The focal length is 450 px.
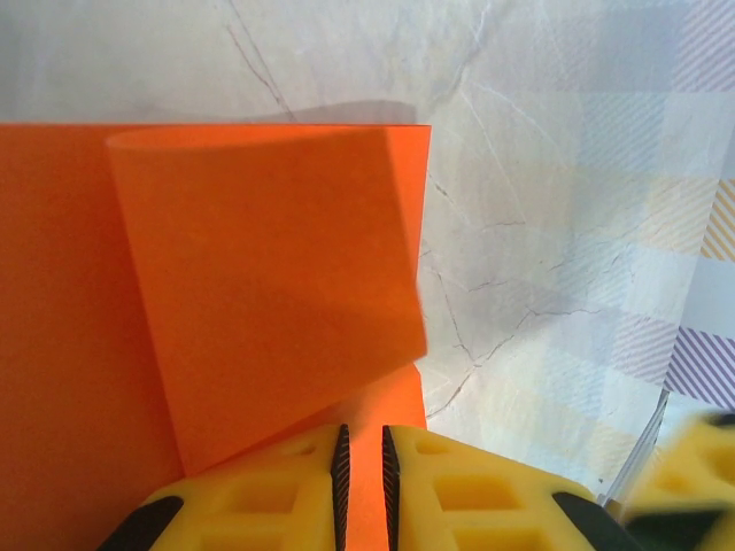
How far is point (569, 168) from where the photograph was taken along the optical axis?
0.495 ft

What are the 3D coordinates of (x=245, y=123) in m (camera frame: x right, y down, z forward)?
(-0.016, -0.021, 0.063)

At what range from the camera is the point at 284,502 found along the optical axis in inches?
2.71

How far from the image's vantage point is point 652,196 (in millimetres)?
247

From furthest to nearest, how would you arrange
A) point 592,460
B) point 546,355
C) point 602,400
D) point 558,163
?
point 592,460 > point 602,400 > point 546,355 > point 558,163

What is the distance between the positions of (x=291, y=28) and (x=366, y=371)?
6.3cm

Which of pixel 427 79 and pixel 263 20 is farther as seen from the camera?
pixel 427 79

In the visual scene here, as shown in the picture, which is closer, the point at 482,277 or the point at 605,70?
the point at 482,277

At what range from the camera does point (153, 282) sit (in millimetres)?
58

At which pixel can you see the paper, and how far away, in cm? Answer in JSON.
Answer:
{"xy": [254, 287], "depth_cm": 6.9}

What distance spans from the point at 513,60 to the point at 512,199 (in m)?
0.036

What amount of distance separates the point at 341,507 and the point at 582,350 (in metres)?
0.172

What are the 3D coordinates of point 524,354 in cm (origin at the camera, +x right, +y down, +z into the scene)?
(5.9, 2.8, 16.3)

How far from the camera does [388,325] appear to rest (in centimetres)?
9.5

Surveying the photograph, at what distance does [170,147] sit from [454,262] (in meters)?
0.075

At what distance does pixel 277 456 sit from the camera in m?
0.075

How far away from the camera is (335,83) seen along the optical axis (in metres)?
0.072

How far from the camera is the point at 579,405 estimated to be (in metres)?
0.243
